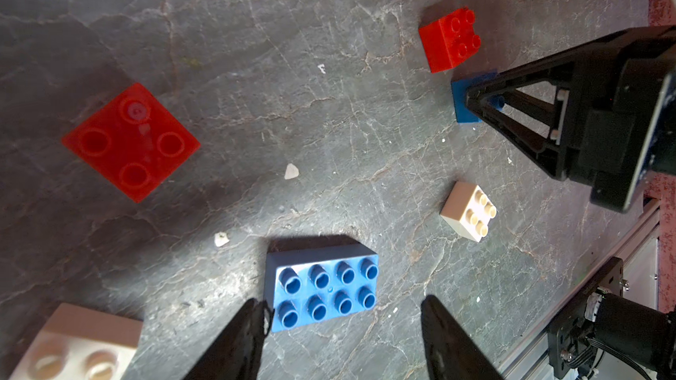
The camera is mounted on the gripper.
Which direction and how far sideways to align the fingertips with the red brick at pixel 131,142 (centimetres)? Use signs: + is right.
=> -7.9
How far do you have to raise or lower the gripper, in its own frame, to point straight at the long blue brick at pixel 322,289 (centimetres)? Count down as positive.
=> 3.3
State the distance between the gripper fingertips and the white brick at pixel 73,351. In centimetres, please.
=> 9.9
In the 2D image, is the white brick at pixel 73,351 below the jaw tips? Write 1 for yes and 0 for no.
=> 1
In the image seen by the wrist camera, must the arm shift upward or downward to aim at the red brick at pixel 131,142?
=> up
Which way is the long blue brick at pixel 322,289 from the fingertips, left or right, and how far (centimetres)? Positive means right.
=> -1.0
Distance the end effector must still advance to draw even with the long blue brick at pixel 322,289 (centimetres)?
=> 3.5
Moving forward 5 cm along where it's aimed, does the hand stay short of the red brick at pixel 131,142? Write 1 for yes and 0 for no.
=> 0
